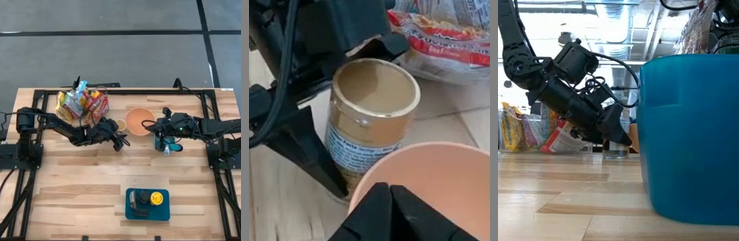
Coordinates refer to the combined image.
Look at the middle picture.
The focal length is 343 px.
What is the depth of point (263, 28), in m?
0.228
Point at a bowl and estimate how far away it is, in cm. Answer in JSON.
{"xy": [484, 212], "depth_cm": 26.3}
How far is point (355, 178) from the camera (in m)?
0.257
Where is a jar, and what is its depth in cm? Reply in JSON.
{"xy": [372, 117], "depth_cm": 21.0}
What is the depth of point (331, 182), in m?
0.255
